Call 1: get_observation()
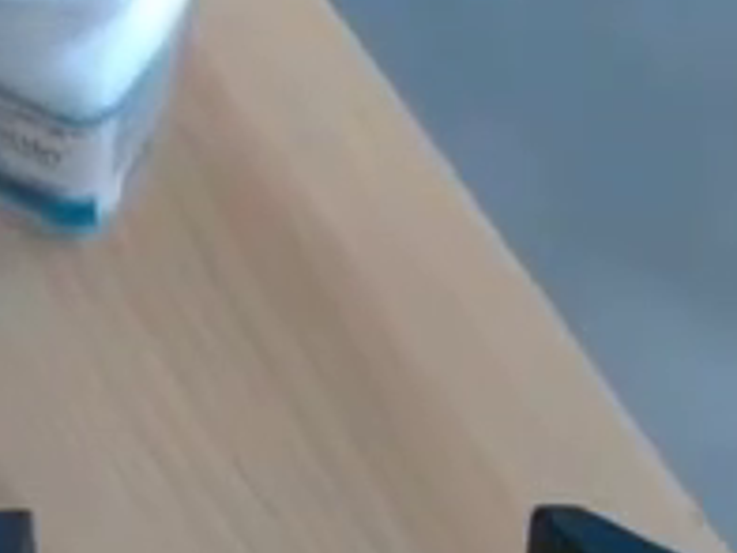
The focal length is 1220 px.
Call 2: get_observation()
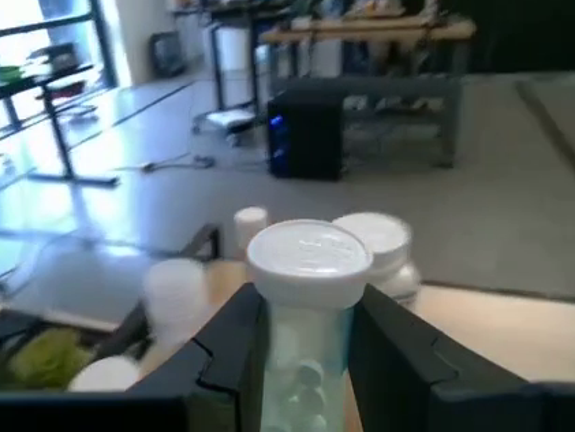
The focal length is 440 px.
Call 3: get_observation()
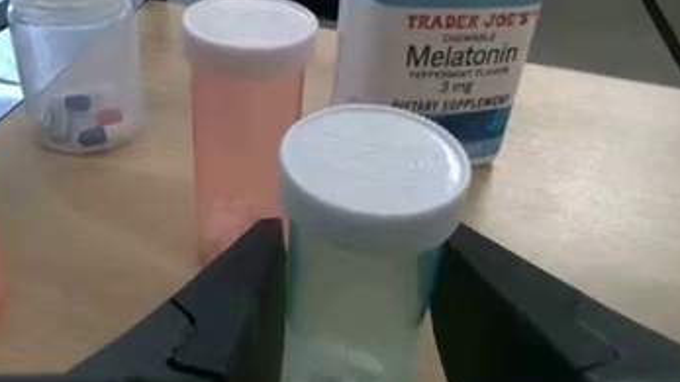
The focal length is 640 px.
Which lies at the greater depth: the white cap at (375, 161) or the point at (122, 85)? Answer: The point at (122, 85)
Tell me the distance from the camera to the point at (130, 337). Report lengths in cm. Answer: 6.6 cm
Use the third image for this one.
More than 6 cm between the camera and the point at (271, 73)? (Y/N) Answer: Y
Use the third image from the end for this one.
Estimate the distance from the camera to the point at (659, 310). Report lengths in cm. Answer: 142.3 cm
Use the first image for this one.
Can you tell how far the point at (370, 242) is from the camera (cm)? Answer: 26.4 cm
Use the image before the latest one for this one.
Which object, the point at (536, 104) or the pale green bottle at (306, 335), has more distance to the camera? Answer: The point at (536, 104)
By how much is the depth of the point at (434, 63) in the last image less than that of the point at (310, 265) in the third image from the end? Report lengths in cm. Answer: 9.5 cm
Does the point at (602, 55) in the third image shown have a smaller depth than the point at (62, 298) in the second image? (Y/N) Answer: N
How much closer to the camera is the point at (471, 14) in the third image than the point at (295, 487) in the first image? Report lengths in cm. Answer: 8.4 cm
